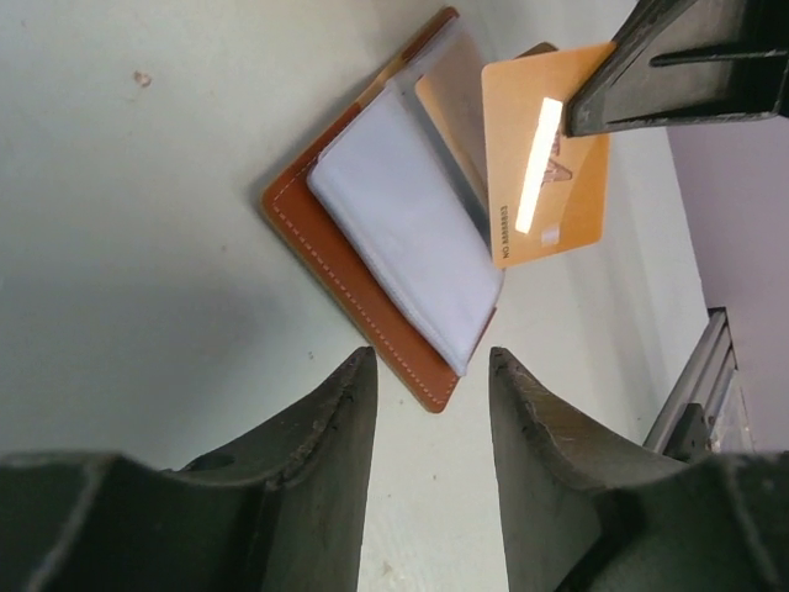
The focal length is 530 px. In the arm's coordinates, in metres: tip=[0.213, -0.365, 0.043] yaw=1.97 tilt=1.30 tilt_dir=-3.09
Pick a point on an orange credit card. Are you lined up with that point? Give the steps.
Orange credit card: at (545, 167)
Where the gripper would land if lowered straight down: (344, 370)
Offset right in the image ≈ 0.062 m
Offset up in the image ≈ 0.083 m
Image right, in the arm's axes = (cos(yaw), sin(yaw)) = (cos(1.97), sin(1.97)) = (-0.389, 0.921)
Image up, in the arm's axes = (-sin(yaw), cos(yaw)) = (-0.921, -0.389)
Move = offset right · image right + offset up · image up = 0.062 · (-0.389, 0.921) + 0.083 · (-0.921, -0.389) = (-0.101, 0.025) m
Target = tip + move = (0.213, -0.365) + (-0.101, 0.025) = (0.112, -0.340) m
Length of the move = √((-0.101)² + 0.025²) = 0.104 m
Lined up (within 0.02 m)? 0.104 ≥ 0.02, so no
